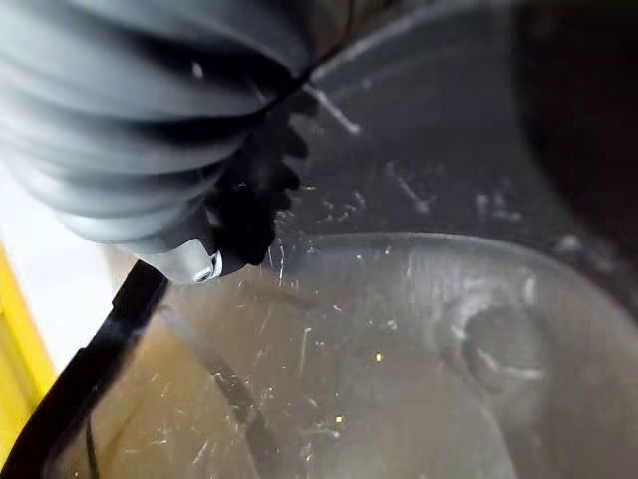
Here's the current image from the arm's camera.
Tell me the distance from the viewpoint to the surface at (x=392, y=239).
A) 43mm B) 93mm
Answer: B)
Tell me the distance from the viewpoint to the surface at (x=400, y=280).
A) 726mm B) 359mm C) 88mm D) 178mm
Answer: C)
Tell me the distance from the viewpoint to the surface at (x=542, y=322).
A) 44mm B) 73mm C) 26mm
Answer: B)
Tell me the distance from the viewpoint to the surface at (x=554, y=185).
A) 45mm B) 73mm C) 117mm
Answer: B)
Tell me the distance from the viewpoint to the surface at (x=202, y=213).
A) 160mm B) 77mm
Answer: B)
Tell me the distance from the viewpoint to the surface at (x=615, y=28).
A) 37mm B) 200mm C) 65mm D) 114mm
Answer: C)
